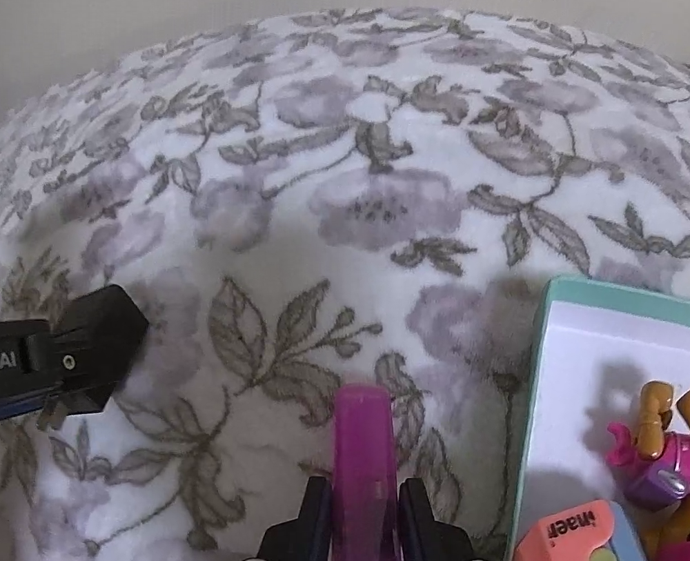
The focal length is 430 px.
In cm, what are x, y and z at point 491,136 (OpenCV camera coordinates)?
(8.2, -8.7, 22.7)

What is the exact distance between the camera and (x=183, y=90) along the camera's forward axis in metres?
0.34

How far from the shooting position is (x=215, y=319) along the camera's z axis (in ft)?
0.62

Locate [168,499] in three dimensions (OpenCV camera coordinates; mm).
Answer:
(-74, 85, 146)

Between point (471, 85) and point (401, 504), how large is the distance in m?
0.26

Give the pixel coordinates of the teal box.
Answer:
(533, 417)

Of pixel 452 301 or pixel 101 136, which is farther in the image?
pixel 101 136

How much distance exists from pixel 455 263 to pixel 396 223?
0.04 m

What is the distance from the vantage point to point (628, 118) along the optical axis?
22.9 centimetres

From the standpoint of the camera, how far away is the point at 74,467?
16.1 cm

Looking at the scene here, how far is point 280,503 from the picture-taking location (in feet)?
0.46

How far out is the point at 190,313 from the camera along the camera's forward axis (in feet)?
0.64

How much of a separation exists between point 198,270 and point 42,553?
0.17 metres

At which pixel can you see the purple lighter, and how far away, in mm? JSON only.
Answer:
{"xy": [363, 499], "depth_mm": 115}

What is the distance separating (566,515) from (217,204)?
224 mm

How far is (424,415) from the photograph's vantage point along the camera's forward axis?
5.85 inches

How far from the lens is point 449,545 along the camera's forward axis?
0.08 m

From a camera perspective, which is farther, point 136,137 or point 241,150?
point 136,137

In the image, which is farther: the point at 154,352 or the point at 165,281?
the point at 165,281
